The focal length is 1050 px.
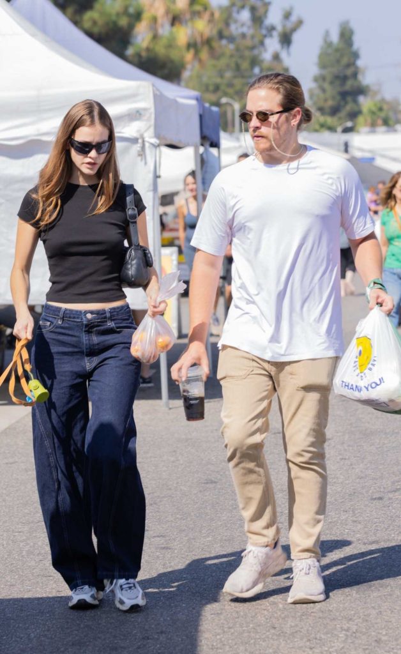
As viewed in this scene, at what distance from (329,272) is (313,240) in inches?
5.8

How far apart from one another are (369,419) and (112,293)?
4.37 meters

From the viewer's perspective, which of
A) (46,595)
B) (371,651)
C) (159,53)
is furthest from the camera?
(159,53)

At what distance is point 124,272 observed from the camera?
407cm

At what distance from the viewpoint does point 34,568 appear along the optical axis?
4.66 m

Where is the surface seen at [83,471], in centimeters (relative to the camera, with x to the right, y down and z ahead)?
(-45, 56, 409)

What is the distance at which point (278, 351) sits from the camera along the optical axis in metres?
3.97

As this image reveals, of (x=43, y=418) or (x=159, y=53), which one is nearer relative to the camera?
(x=43, y=418)

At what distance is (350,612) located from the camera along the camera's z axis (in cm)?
393

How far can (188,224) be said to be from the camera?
12.3m

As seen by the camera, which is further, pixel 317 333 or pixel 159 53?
pixel 159 53

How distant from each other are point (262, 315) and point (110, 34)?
33191 mm

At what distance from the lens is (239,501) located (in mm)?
4133

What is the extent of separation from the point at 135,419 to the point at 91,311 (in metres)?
4.31

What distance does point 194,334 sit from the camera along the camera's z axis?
401cm

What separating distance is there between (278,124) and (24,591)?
214 centimetres

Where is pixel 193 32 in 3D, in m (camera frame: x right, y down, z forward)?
(-0.33, -14.60, 52.31)

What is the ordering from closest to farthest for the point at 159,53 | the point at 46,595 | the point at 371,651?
the point at 371,651
the point at 46,595
the point at 159,53

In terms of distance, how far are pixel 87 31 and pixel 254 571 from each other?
32.9 meters

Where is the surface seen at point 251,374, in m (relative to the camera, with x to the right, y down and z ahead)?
(0.20, 0.18, 4.03)

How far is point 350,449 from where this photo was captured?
275 inches

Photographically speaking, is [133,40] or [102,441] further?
[133,40]

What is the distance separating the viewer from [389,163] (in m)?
69.7
